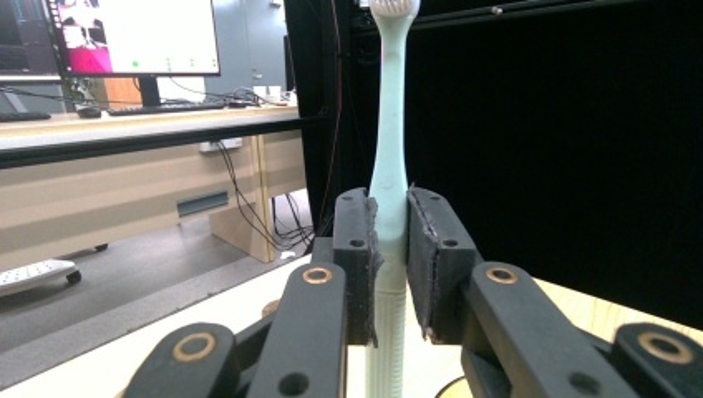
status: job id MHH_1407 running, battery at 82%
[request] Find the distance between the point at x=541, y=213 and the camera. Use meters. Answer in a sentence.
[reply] The camera is separated from the point at x=541, y=213 by 0.99 m.
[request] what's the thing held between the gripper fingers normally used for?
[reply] it's used for brushing teeth.
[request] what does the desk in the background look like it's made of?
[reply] light wood or wood laminate
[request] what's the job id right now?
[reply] MHH_1407
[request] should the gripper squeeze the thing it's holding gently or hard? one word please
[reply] gently
